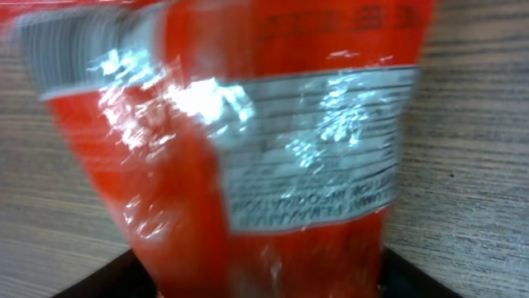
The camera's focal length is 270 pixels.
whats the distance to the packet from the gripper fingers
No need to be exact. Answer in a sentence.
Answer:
The packet is located 54 mm from the end effector's fingertips.
